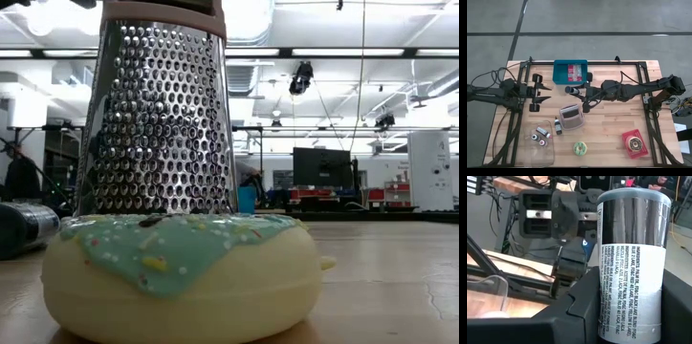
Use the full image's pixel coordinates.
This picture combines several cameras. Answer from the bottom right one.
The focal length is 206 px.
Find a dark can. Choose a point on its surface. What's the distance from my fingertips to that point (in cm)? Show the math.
Where the fingertips would meet: at (629, 276), depth: about 10.9 cm
Dark can: at (629, 266), depth: about 7.8 cm
Forward = object depth - fingertip depth = 7.8 - 10.9 = -3.1 cm
Right of the fingertips: about -0.3 cm
Down from the fingertips: about -0.9 cm
Straight-line distance = sqrt(forward^2 + right^2 + down^2) = sqrt((-3.1)^2 + (-0.3)^2 + (-0.9)^2) = 3.2 cm
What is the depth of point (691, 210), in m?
5.107
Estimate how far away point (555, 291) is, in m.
0.548
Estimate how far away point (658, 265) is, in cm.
8.1
